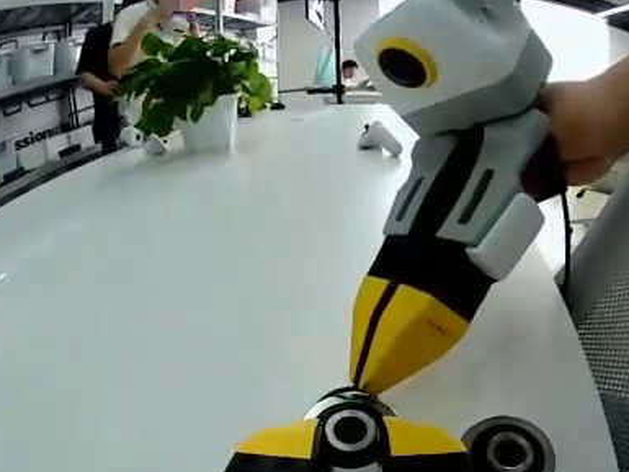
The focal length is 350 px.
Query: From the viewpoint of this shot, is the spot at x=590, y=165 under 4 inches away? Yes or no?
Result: no
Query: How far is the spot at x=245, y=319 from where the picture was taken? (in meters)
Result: The spot at x=245, y=319 sits about 0.215 meters away.
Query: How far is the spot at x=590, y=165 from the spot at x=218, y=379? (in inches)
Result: Straight line: 9.2 inches.
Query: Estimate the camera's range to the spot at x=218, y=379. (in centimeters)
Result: Approximately 16.8 centimeters.
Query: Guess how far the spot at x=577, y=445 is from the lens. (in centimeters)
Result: About 10.1 centimeters.
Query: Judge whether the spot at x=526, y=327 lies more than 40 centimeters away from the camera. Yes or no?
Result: no
